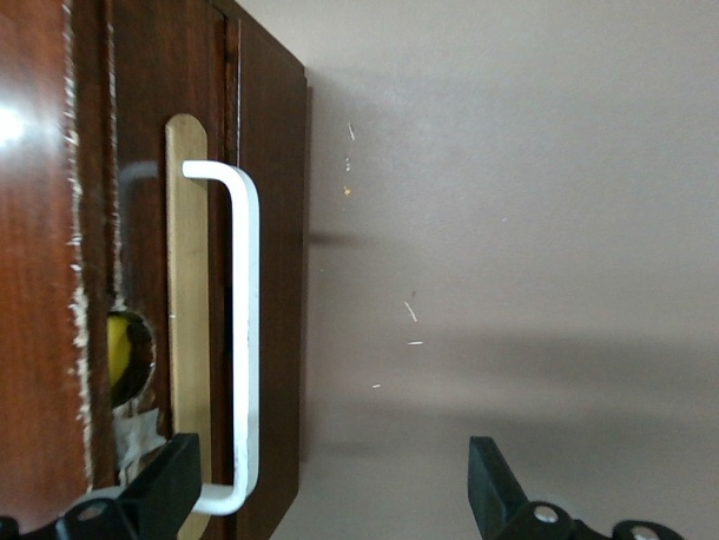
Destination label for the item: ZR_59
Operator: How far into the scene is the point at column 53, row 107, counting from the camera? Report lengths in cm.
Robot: ~15.2cm
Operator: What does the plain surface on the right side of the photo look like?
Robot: It is a smooth, greyish surface with a few small scraps or flecks on it.
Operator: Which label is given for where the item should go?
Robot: The label is ZR_59.
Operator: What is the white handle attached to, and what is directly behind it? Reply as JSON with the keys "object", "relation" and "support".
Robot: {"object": "white handle", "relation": "mounted on", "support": "light-coloured strip on the dark brown wooden panel"}
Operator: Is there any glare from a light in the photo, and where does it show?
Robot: Yes, there is a bright reflection on the glossy brown wood at the left edge.
